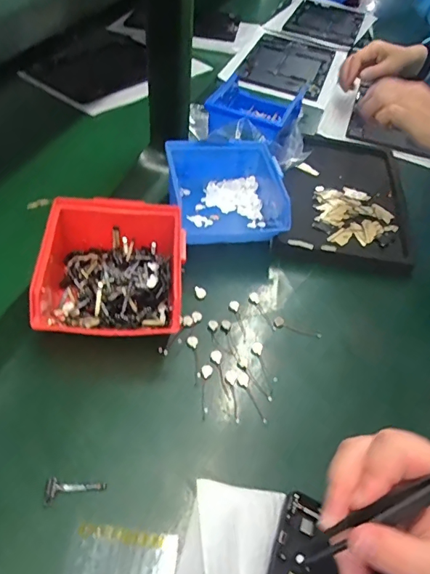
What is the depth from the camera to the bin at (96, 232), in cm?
41.9
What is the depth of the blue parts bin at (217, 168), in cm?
51.7
